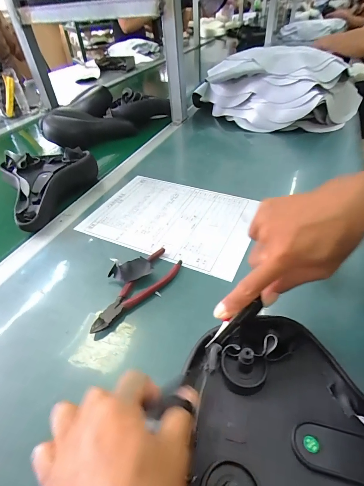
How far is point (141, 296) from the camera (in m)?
0.359
